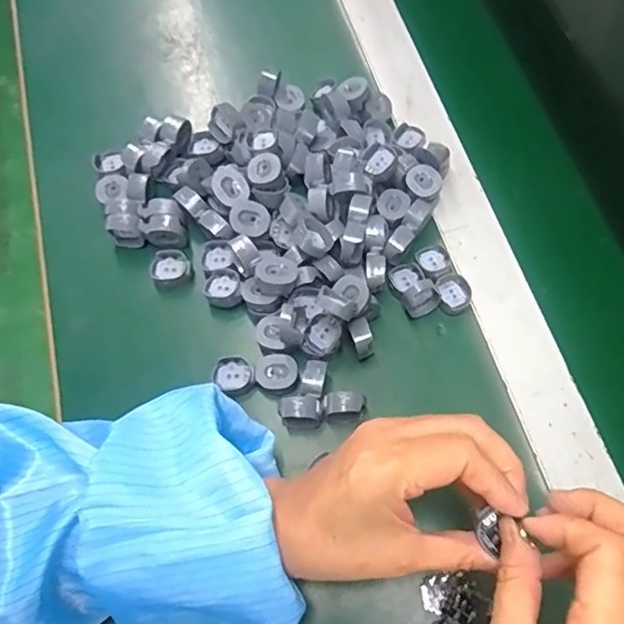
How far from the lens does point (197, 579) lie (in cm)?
26.7

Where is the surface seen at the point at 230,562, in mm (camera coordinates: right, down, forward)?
(-37, 118, 265)

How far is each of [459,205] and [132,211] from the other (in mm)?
253

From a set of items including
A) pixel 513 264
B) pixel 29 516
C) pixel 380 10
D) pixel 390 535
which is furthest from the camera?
pixel 380 10

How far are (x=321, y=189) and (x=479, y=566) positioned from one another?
0.283 meters

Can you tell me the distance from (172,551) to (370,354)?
18.8 centimetres

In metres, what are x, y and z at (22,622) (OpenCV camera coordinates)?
(-0.140, 0.153, 0.289)

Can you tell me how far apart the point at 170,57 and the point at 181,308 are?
0.256 metres

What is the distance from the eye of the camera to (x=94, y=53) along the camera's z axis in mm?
565

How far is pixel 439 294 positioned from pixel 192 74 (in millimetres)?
305

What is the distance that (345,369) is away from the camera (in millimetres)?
404

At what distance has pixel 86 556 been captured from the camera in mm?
273

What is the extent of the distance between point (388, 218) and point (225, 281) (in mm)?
132

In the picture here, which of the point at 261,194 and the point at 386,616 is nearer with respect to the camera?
the point at 386,616

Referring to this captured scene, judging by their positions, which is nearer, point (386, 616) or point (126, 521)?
point (126, 521)

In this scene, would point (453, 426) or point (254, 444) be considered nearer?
point (453, 426)

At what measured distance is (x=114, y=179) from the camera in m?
0.466

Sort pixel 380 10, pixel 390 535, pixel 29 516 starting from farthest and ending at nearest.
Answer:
pixel 380 10 → pixel 29 516 → pixel 390 535

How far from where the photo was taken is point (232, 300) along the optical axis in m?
0.418

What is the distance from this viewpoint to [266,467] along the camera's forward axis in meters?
0.339

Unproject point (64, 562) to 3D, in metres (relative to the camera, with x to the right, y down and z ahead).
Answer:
(-0.127, 0.132, 0.307)

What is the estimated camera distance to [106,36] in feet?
1.879

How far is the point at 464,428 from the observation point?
0.263 meters
